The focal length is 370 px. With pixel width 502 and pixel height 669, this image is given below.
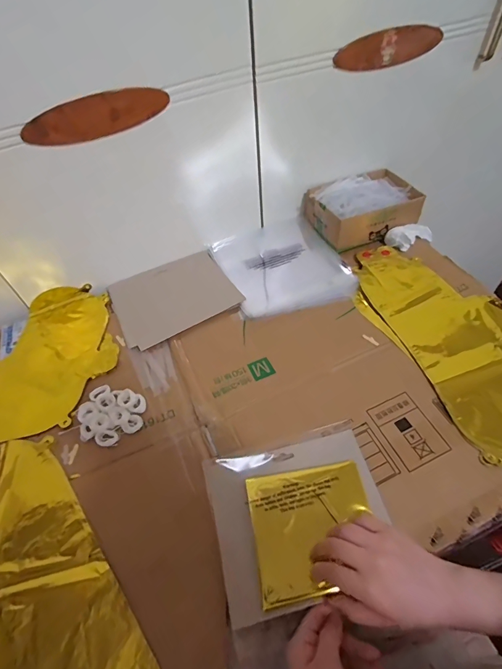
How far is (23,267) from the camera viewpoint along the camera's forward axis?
1.957 feet

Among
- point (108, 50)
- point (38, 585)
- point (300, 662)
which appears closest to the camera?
point (300, 662)

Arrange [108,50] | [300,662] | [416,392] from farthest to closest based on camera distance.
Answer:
[108,50], [416,392], [300,662]

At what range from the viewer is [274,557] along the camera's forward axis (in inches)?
15.59

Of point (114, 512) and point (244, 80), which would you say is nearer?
point (114, 512)

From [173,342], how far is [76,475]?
22.9 centimetres

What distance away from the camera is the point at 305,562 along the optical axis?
0.395 metres

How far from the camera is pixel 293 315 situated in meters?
0.608

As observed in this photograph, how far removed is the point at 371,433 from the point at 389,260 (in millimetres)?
340

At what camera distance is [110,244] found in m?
0.673

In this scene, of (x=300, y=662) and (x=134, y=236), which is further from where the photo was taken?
(x=134, y=236)

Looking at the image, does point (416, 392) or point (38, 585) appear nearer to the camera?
point (38, 585)

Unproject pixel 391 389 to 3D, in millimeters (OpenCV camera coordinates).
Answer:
(198, 77, 517)

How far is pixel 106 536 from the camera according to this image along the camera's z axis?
1.392 feet

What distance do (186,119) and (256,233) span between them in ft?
0.804

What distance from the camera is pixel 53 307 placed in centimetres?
66.0

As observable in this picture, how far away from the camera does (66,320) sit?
0.640 meters

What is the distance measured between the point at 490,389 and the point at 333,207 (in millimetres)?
405

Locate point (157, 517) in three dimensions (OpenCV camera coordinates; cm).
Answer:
(-11.1, 21.8, 43.6)

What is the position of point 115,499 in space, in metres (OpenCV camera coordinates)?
(-0.165, 0.202, 0.448)

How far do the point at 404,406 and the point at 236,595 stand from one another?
1.008 ft

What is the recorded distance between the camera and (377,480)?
0.447m

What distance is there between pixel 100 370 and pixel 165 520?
0.806ft
